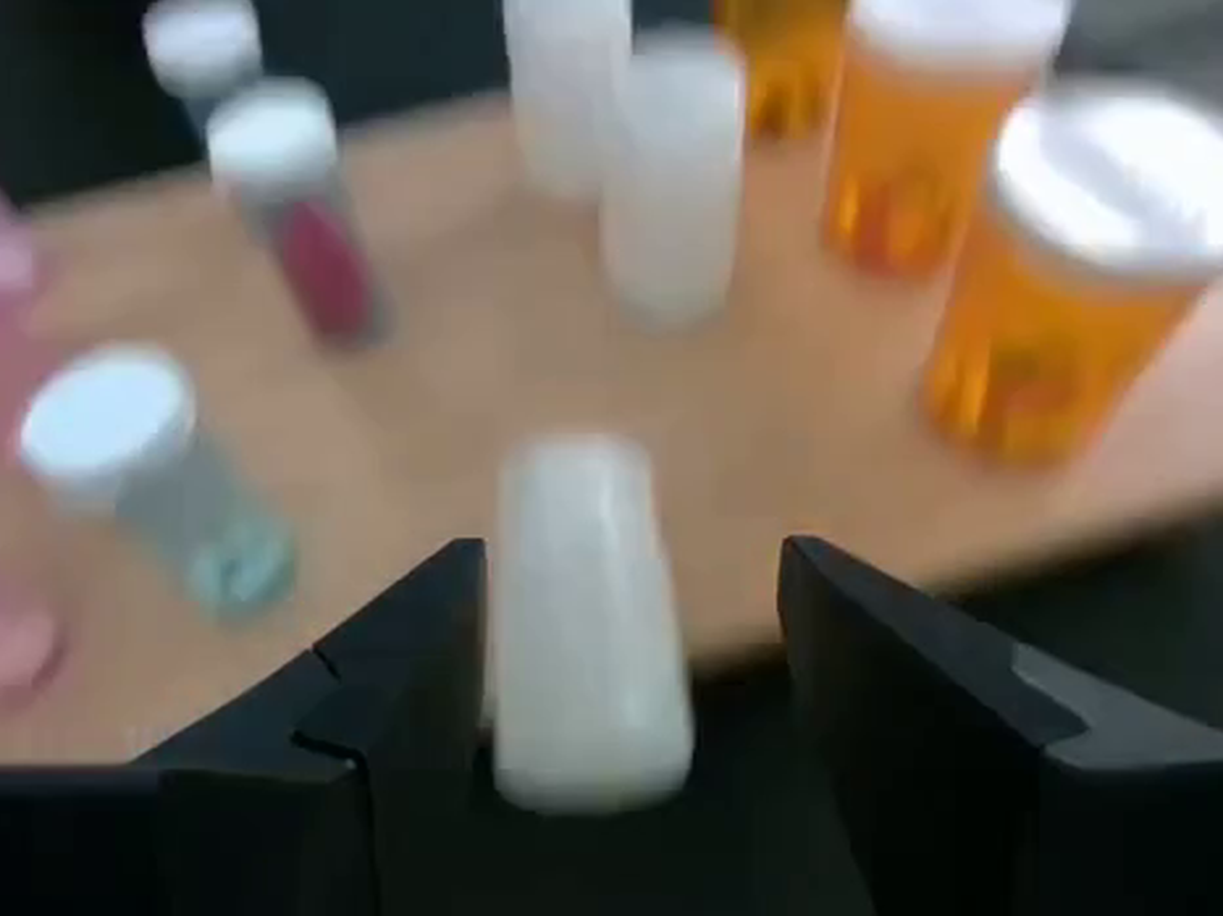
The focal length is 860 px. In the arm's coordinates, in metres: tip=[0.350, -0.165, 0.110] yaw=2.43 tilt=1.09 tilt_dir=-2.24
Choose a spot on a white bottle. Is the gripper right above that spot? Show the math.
White bottle: pixel (583, 623)
Where the gripper would land: (651, 704)
Error right in the image ~ -0.010 m
Error up in the image ~ 0.012 m
Image right, in the arm's axes = (cos(yaw), sin(yaw)) = (cos(2.43), sin(2.43)) = (-0.757, 0.653)
Image up, in the arm's axes = (-sin(yaw), cos(yaw)) = (-0.653, -0.757)
Move = error right * image right + error up * image up = -0.010 * (-0.757, 0.653) + 0.012 * (-0.653, -0.757) = (0.000, -0.016) m
New position = tip + move = (0.350, -0.165) + (0.000, -0.016) = (0.350, -0.181) m
Distance to move = sqrt(0.000**2 + (-0.016)**2) = 0.016 m
Lined up (within 0.02 m)? 0.016 < 0.02, so yes
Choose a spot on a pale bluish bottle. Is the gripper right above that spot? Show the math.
Pale bluish bottle: pixel (158, 471)
Where the gripper would land: (651, 704)
Error right in the image ~ -0.079 m
Error up in the image ~ 0.029 m
Image right, in the arm's axes = (cos(yaw), sin(yaw)) = (cos(2.43), sin(2.43)) = (-0.757, 0.653)
Image up, in the arm's axes = (-sin(yaw), cos(yaw)) = (-0.653, -0.757)
Move = error right * image right + error up * image up = -0.079 * (-0.757, 0.653) + 0.029 * (-0.653, -0.757) = (0.041, -0.074) m
New position = tip + move = (0.350, -0.165) + (0.041, -0.074) = (0.391, -0.239) m
Distance to move = sqrt(0.041**2 + (-0.074)**2) = 0.085 m
Lined up (within 0.02 m)? 0.085 >= 0.02, so no
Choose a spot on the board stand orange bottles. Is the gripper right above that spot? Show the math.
Board stand orange bottles: pixel (1090, 269)
Where the gripper would land: (651, 704)
Error right in the image ~ 0.076 m
Error up in the image ~ 0.055 m
Image right, in the arm's axes = (cos(yaw), sin(yaw)) = (cos(2.43), sin(2.43)) = (-0.757, 0.653)
Image up, in the arm's axes = (-sin(yaw), cos(yaw)) = (-0.653, -0.757)
Move = error right * image right + error up * image up = 0.076 * (-0.757, 0.653) + 0.055 * (-0.653, -0.757) = (-0.093, 0.008) m
New position = tip + move = (0.350, -0.165) + (-0.093, 0.008) = (0.257, -0.157) m
Distance to move = sqrt((-0.093)**2 + 0.008**2) = 0.093 m
Lined up (within 0.02 m)? 0.093 >= 0.02, so no
